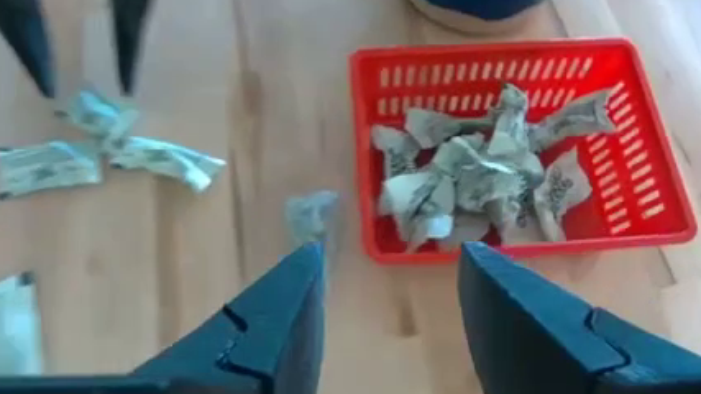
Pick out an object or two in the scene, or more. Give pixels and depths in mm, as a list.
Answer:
- basket [654,199]: 262 mm

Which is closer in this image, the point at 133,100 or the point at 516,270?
the point at 516,270

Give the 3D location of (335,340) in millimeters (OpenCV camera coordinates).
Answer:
(-8, 73, 275)

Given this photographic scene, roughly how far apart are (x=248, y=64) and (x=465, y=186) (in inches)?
6.28

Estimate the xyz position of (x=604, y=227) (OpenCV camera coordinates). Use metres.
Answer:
(0.140, 0.017, 0.294)

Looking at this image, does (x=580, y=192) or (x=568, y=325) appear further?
(x=580, y=192)

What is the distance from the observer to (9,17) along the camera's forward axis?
263 millimetres

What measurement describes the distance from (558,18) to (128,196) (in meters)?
0.296

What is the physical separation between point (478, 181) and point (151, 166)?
18.1 cm

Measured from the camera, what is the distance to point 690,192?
309mm

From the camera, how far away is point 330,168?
31.1 cm

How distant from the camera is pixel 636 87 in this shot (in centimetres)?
27.5

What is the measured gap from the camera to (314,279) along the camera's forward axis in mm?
88

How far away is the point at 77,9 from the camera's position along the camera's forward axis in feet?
1.147

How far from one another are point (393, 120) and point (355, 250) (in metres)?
0.081

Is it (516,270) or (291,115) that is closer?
(516,270)

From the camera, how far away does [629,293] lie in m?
0.287

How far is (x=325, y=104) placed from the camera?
32.7cm
